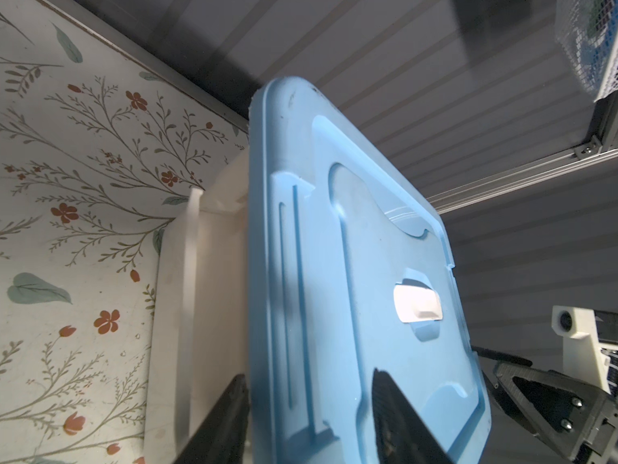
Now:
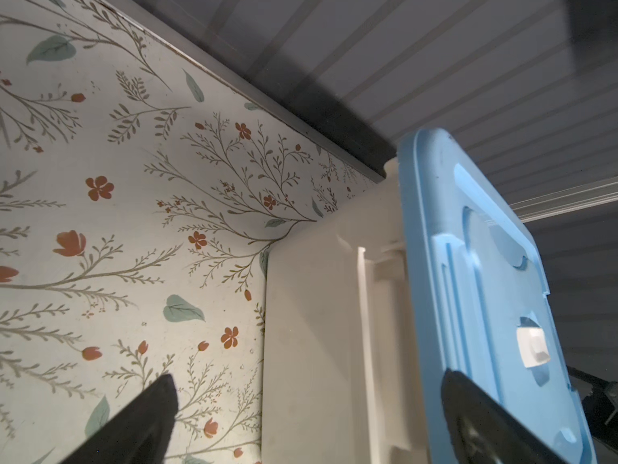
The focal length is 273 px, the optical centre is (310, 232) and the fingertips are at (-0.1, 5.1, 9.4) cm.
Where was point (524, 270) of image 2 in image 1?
[422, 240]
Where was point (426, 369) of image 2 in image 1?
[252, 308]
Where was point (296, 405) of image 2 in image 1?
[179, 389]
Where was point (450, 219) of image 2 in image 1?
[293, 158]
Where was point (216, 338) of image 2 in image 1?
[87, 323]
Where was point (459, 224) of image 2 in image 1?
[324, 176]
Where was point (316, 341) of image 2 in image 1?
[194, 313]
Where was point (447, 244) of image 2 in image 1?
[294, 186]
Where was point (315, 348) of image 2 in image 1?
[192, 321]
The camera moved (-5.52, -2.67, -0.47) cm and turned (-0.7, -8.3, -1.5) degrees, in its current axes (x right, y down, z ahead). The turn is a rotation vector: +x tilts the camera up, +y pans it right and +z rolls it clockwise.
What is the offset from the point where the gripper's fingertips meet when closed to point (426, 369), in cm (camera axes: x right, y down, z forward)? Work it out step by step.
Match in image 1: (252, 308)
Lens distortion: small
Without the rotation = (252, 308) rotated by (0.7, 8.3, 1.5) degrees = (291, 302)
Disparity in x = 291 - 426 = -135 px
Pixels from centre = 291 - 310 = -19 px
Depth = (focal length * move right - pixels from centre * move ahead) / disparity = (273 * (-5.52) - (-19) * (-0.47)) / (-135) = (-1506.96 - 8.93) / (-135) = -1515.89 / (-135) = 11.2 cm
Right of the camera: about 4.8 cm
Down from the camera: about 5.3 cm
Offset = (right, down, depth) - fingertips = (4.8, 5.3, 11.2) - (-0.1, 5.1, 9.4) = (4.9, 0.2, 1.8) cm
Between the fingers? no
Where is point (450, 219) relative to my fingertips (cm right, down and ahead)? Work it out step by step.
Match in image 1: (293, 158)
Lens distortion: small
Without the rotation = (293, 158) rotated by (0.7, 8.3, 1.5) degrees = (335, 154)
Disparity in x = 335 - 450 = -115 px
Pixels from centre = 335 - 310 = 25 px
Depth = (focal length * move right - pixels from centre * move ahead) / disparity = (273 * (-5.52) - 25 * (-0.47)) / (-115) = (-1506.96 - (-11.75)) / (-115) = -1495.21 / (-115) = 13.0 cm
Right of the camera = (x - centre x) * depth / focal length = (450 - 310) * 13.0 / 273 = 6.7 cm
Down from the camera = (y - centre y) * depth / focal length = (219 - 232) * 13.0 / 273 = -0.6 cm
Offset = (right, down, depth) - fingertips = (6.7, -0.6, 13.0) - (-0.1, 5.1, 9.4) = (6.8, -5.7, 3.6) cm
Between the fingers? no
